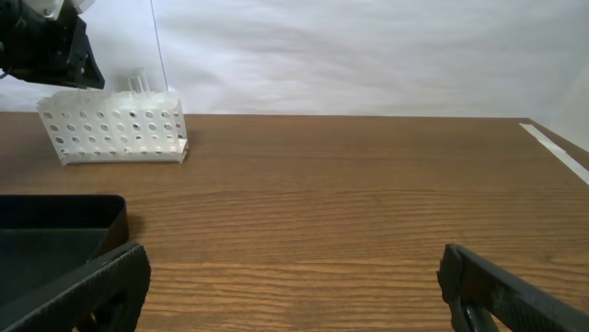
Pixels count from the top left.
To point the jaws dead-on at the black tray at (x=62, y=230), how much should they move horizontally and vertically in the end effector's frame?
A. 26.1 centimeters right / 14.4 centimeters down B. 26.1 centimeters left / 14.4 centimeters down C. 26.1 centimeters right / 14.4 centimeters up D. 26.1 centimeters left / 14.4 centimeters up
B
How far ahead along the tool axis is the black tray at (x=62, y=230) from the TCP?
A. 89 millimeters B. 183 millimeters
B
